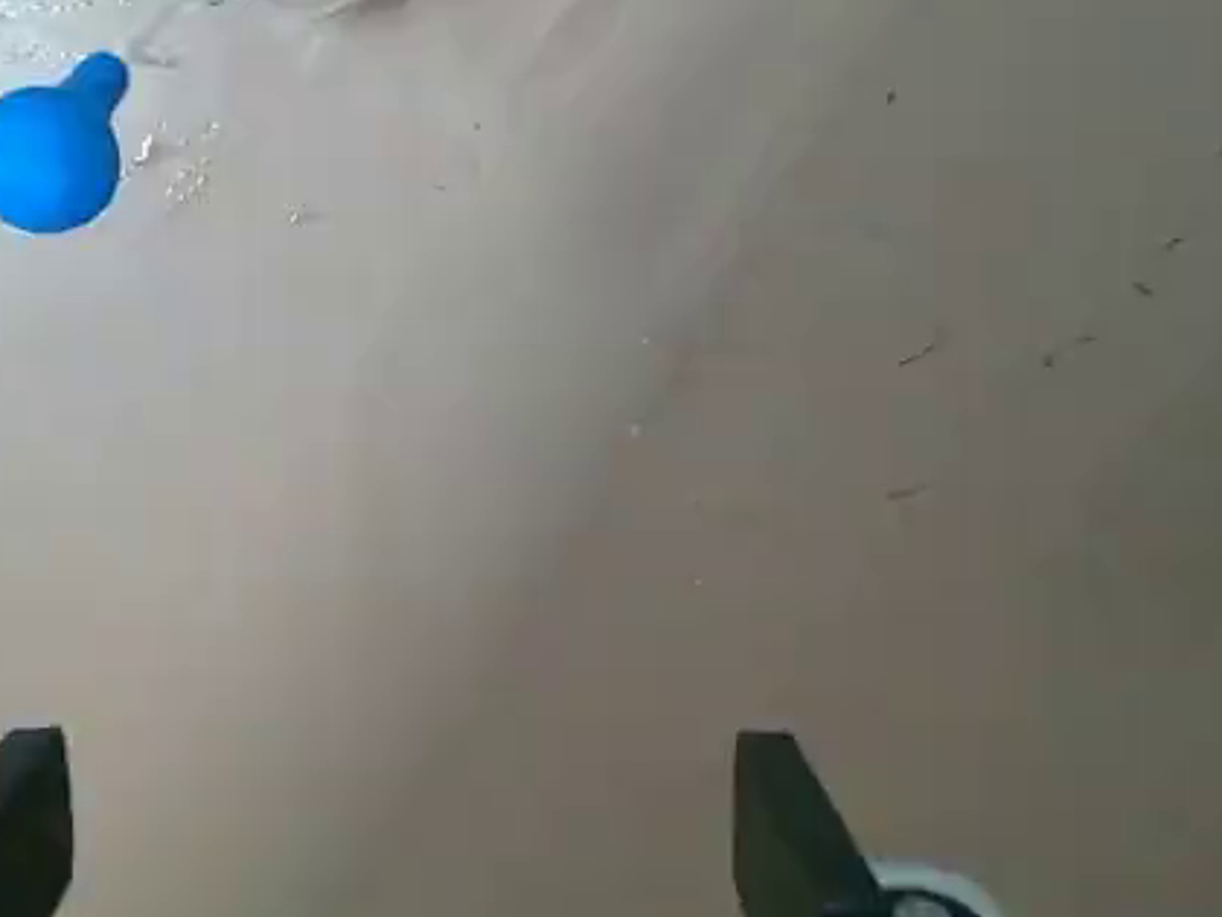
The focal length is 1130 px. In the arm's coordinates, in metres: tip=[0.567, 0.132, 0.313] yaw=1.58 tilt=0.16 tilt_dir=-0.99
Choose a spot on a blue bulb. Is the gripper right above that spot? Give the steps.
Blue bulb: pixel (45, 152)
Spot straight below the gripper: (558, 330)
Gap right in the image ≈ -0.103 m
Gap up in the image ≈ 0.078 m
Image right, in the arm's axes = (cos(yaw), sin(yaw)) = (cos(1.58), sin(1.58)) = (-0.009, 1.000)
Image up, in the arm's axes = (-sin(yaw), cos(yaw)) = (-1.000, -0.009)
Move = gap right × image right + gap up × image up = -0.103 × (-0.009, 1.000) + 0.078 × (-1.000, -0.009) = (-0.077, -0.104) m
Target = tip + move = (0.567, 0.132) + (-0.077, -0.104) = (0.490, 0.028) m
Length of the move = √((-0.077)² + (-0.104)²) = 0.129 m
Lined up (within 0.02 m)? 0.129 ≥ 0.02, so no
